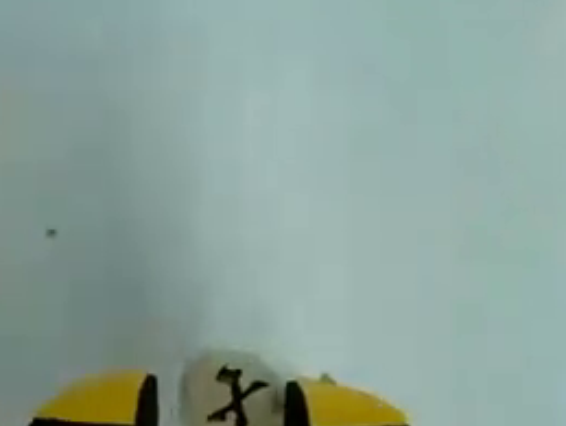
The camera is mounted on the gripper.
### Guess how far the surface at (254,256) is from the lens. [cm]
~14.1 cm

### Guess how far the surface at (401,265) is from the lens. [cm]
~15.0 cm

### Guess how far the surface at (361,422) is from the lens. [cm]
~9.2 cm

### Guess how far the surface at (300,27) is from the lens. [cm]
~16.7 cm

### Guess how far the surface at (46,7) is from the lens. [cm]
~14.7 cm

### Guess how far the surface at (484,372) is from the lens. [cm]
~14.7 cm

